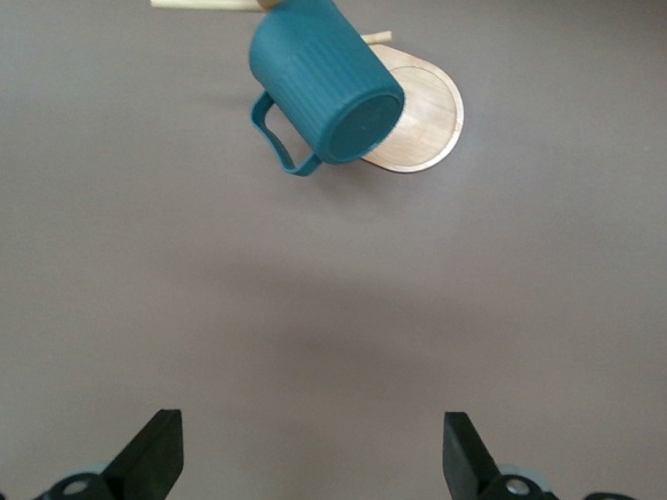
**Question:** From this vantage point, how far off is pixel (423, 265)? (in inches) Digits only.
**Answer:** 22.3

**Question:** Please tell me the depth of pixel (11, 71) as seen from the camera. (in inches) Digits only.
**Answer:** 23.2

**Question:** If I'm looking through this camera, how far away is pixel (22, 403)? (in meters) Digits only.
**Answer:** 0.656

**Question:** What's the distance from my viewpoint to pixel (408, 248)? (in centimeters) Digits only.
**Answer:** 56.5

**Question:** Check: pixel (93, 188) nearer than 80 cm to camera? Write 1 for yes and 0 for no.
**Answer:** 1

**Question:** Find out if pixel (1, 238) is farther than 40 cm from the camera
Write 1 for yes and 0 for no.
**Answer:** 1

